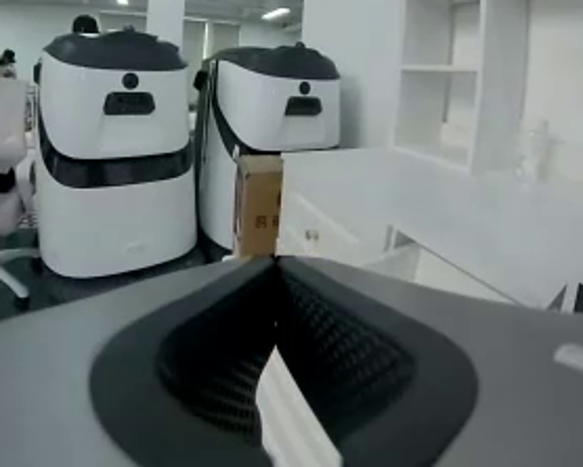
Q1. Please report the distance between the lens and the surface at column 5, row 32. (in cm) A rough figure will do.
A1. About 337 centimeters

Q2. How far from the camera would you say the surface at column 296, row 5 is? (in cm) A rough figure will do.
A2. About 405 centimeters

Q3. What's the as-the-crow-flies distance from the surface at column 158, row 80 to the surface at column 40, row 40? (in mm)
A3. About 5431 millimeters

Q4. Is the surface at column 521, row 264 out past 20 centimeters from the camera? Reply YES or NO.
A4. YES

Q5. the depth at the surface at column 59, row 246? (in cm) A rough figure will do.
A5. About 97 centimeters

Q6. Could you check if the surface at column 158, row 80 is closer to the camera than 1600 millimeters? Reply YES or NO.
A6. YES

